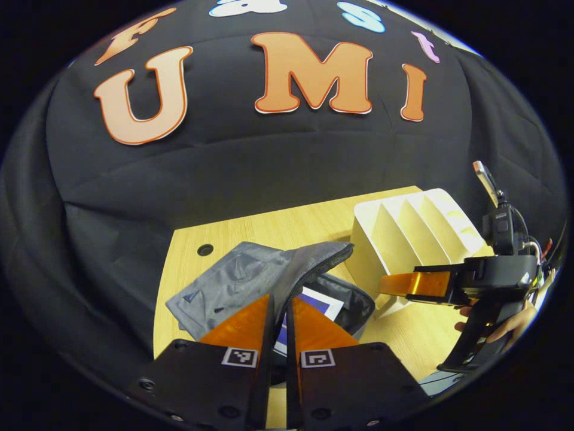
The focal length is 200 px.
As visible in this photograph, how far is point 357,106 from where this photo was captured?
487 millimetres

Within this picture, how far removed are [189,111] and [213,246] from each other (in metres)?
0.468

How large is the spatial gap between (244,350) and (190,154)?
0.540m

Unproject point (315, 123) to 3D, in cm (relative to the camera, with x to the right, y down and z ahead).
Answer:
(8.7, -31.2, 50.5)

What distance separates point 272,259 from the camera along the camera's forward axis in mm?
478

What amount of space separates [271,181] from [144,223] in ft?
1.654

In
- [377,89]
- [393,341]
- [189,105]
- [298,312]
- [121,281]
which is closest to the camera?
[298,312]

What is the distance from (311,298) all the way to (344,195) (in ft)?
1.713

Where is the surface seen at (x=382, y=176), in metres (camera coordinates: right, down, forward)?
(0.416, -0.192, 0.745)

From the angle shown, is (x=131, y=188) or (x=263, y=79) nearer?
(x=263, y=79)

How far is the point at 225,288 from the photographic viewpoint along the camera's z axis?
405mm

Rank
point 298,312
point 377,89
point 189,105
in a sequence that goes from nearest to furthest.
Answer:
point 298,312 → point 189,105 → point 377,89

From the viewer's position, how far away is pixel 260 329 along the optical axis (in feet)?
0.293

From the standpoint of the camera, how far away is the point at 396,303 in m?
0.278

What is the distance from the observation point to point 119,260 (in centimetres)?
56.0

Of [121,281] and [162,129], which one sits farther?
[121,281]

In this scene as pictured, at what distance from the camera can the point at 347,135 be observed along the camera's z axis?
1.856 ft

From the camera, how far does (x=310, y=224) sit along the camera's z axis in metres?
0.647

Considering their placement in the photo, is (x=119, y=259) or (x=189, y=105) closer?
(x=189, y=105)

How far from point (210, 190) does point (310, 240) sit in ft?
1.191

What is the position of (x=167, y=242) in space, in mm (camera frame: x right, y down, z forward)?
(-483, 123, 661)

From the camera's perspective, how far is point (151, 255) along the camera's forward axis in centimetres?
66.1

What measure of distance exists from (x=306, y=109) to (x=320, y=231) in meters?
0.432
